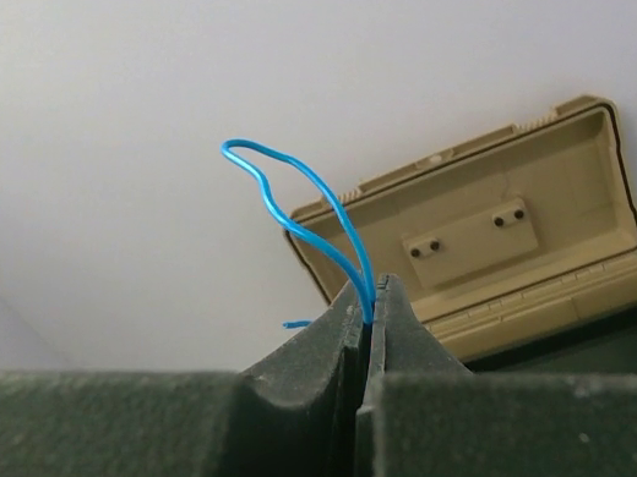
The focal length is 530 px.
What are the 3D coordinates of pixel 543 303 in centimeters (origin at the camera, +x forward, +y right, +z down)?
(70.2, 31.0, 9.1)

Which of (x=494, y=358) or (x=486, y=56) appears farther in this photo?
(x=494, y=358)

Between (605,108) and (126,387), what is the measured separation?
66.9cm

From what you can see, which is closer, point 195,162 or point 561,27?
point 561,27

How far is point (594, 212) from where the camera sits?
683 mm

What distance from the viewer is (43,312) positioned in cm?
97.0

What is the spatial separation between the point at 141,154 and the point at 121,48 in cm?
14.3

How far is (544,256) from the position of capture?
72.3 cm

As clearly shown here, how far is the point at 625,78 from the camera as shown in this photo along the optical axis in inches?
22.64

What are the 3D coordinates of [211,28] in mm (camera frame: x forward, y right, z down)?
(638, -124, -248)

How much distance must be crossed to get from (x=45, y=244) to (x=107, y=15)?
38.9 cm

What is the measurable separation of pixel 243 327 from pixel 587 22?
26.73 inches

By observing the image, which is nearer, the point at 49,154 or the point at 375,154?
the point at 375,154

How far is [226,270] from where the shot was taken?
84.9 centimetres

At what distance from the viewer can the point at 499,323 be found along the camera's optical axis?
72.0cm

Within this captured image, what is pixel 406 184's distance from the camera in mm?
663

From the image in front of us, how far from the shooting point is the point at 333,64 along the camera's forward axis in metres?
0.633
